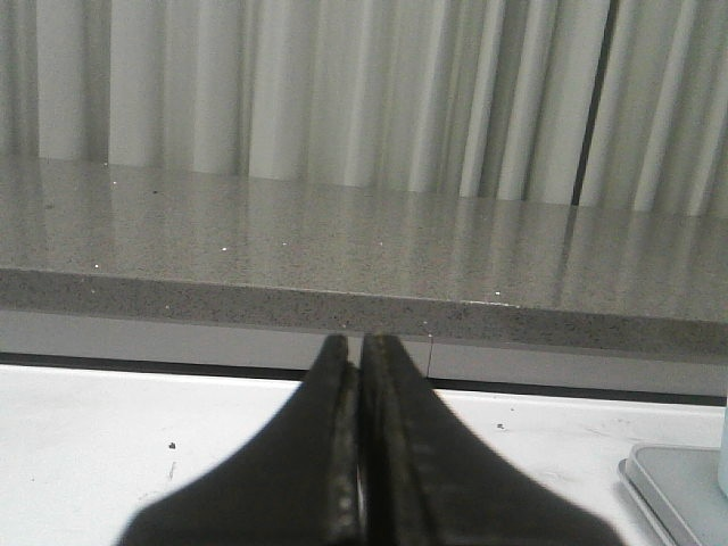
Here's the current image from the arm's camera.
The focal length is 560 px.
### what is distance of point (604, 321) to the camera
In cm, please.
Around 54.3 centimetres.

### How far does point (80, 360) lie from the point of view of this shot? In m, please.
Around 0.546 metres.

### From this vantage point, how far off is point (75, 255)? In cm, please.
Around 56.3 centimetres.

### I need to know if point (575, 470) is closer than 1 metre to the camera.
Yes.

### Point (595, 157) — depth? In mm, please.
Around 1014 millimetres.

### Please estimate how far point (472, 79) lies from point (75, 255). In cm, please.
Around 70.4 centimetres.

